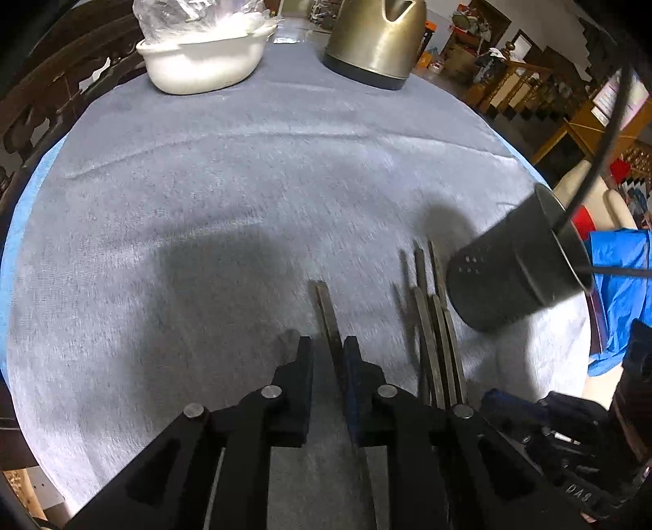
Looking through the camera, pixel (388, 376) is about 139 mm away.
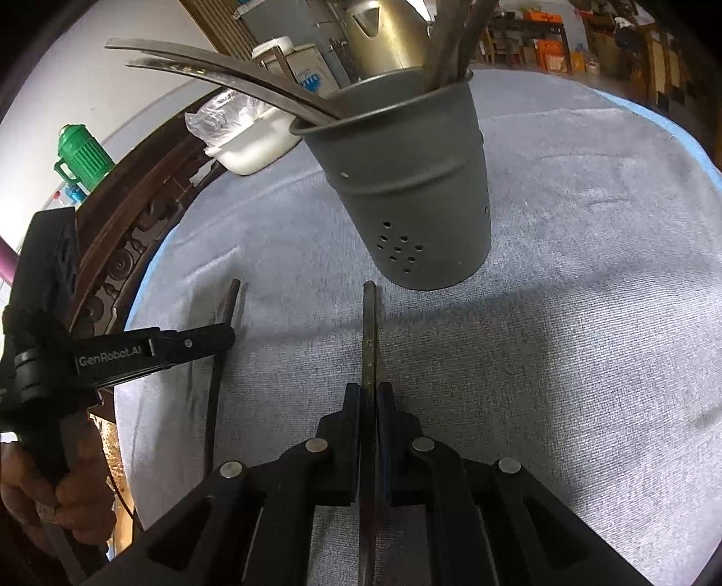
Looking through the camera, pixel (256, 471) is about 68 mm away.
